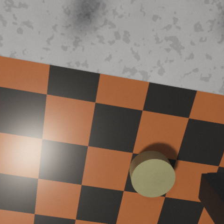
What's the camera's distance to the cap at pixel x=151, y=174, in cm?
The cap at pixel x=151, y=174 sits about 20.7 cm away.
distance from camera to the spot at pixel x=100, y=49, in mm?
I'd estimate 189 mm.
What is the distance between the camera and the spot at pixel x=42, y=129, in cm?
Roughly 20.8 cm.
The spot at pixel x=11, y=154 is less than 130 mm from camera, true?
Nope.
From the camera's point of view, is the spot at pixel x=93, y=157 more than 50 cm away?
Nope.
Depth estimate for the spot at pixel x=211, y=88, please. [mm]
Somewhere near 203 mm.
